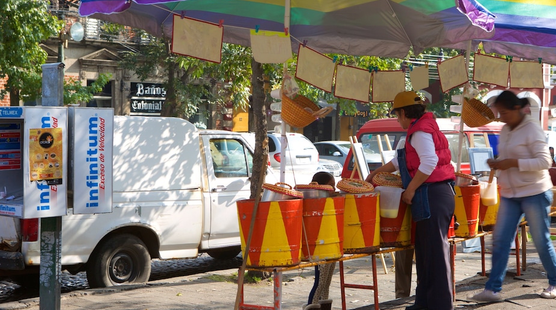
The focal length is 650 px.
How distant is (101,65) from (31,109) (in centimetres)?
2070

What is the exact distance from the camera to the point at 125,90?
25.7 m

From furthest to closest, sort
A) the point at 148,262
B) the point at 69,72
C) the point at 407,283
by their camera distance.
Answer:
the point at 69,72 → the point at 148,262 → the point at 407,283

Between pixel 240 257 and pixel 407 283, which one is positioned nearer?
pixel 407 283

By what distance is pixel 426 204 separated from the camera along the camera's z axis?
5214 millimetres

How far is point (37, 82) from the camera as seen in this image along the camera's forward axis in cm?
1458

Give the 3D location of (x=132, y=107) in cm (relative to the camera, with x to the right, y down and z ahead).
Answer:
(-582, -190, 2602)

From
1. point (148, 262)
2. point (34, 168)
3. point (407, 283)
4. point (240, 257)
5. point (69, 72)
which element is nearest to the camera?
point (34, 168)

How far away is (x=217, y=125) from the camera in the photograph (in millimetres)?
28129

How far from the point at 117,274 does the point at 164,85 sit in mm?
17841

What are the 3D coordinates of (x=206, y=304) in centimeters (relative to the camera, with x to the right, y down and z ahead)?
(-73, 153, 664)

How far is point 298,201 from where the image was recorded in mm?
4590

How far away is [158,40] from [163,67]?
66.9 inches

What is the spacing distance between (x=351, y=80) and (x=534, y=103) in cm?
335

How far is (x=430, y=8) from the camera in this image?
6086mm

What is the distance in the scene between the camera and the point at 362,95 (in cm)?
657

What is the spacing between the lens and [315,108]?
17.8 ft

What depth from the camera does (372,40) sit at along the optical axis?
7309mm

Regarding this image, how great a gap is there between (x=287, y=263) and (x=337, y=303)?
7.42 feet

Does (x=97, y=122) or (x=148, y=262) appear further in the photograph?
(x=148, y=262)

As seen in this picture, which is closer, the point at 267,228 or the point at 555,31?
the point at 267,228

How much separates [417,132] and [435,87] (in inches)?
893

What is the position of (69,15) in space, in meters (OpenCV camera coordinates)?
(-7.89, -5.28, 24.53)
